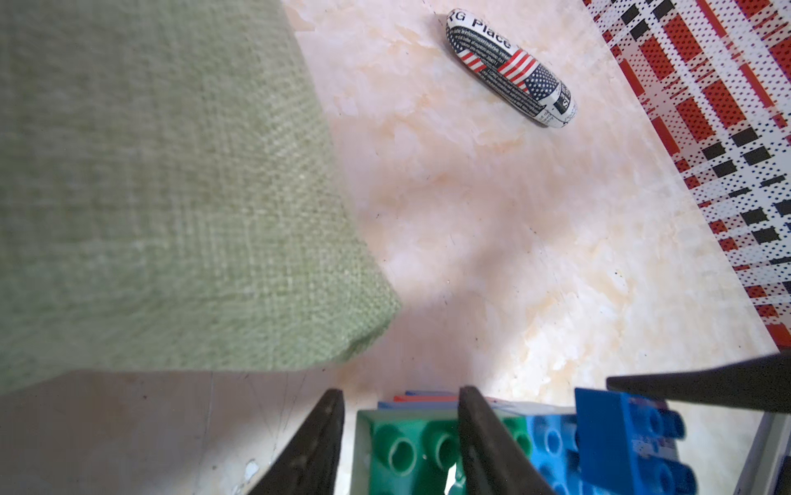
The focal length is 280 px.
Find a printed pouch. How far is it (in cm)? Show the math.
Location: (509, 64)
Opposite edges: (447, 21), (570, 120)
Size in the image = √((570 − 447)² + (120 − 21)²) = 158 px
Physical size ≈ 15.2 cm
Depth = focal length × physical size / size in the image = 280 × 15.2 / 158 = 26.9 cm
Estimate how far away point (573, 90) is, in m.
0.360
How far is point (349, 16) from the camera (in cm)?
23.9
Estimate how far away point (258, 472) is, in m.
0.133
